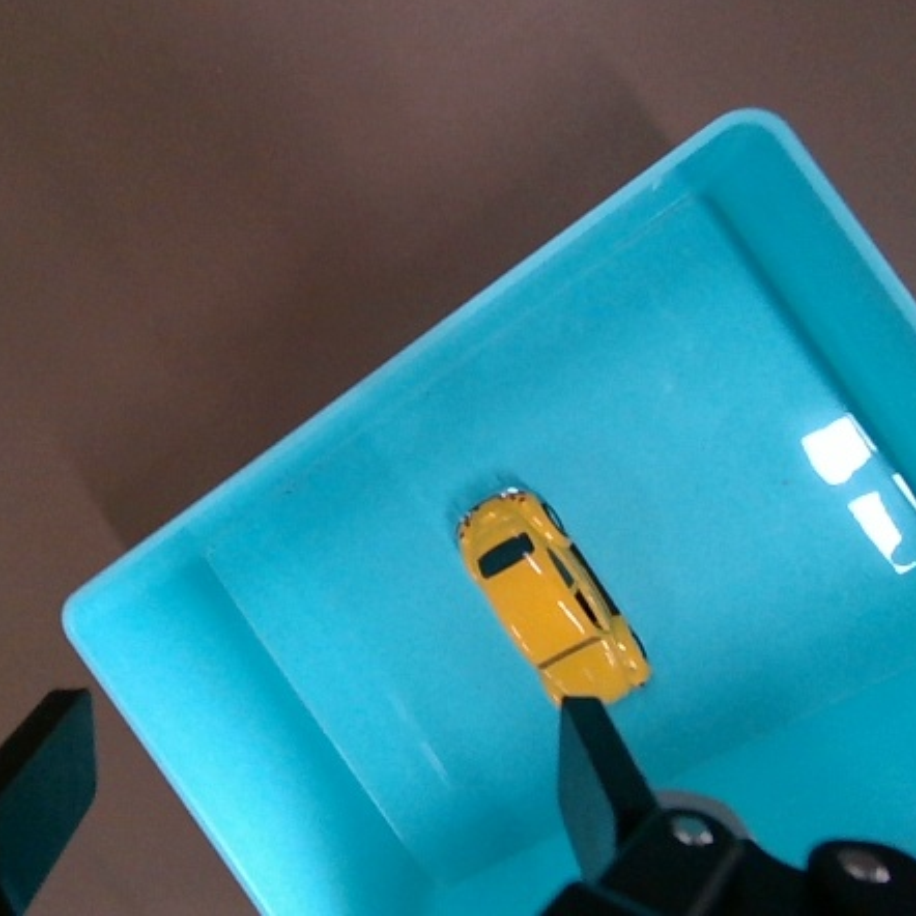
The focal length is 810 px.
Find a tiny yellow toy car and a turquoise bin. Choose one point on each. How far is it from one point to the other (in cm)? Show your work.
Tiny yellow toy car: pixel (554, 606), depth ≈ 33.7 cm
Turquoise bin: pixel (705, 371), depth ≈ 34.2 cm
Offset in the image plane ≈ 11.9 cm
Depth offset = 34.2 - 33.7 = 0.5 cm
Straight-line distance = √(offset in the image plane² + depth offset²) = √(11.9² + 0.5²) = 11.9 cm
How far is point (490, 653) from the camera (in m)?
0.386
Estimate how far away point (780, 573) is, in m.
0.346
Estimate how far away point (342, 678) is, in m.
0.407
